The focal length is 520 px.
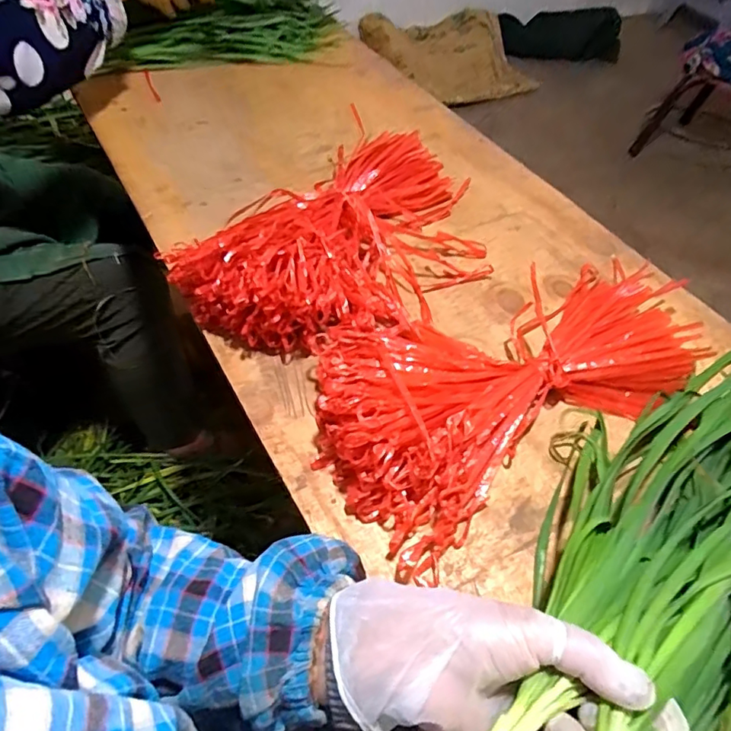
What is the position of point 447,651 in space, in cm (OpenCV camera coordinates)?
(3.9, 13.6, 24.8)

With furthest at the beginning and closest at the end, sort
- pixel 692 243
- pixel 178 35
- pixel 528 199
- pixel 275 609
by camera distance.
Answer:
pixel 692 243 > pixel 178 35 > pixel 528 199 > pixel 275 609

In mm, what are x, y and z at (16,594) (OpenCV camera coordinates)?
(-115, 75, 172)

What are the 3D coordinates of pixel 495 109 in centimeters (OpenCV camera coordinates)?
(49.9, -98.4, 200.6)

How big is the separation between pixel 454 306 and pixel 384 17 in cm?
214.5

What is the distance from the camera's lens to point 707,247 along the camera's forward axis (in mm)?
1553

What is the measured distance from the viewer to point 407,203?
60.9 cm

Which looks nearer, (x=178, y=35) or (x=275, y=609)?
(x=275, y=609)

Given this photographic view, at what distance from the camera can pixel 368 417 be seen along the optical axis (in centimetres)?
38.5

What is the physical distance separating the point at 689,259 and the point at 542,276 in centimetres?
125.9

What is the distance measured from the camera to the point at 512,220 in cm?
61.3

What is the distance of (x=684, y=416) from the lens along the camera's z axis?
1.367 ft

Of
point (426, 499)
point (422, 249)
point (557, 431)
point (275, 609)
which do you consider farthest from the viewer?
point (422, 249)

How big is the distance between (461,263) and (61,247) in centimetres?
57.0

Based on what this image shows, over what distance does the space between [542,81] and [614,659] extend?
2.316 metres

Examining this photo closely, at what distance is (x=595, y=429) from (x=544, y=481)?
6.0 cm

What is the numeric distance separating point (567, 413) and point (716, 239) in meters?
1.487

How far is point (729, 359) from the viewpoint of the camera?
0.488m

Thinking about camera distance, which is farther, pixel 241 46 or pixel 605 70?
pixel 605 70

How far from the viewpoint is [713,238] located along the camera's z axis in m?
1.570

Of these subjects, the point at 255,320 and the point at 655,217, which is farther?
the point at 655,217

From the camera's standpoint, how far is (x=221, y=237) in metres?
0.497

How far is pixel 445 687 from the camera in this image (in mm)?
244
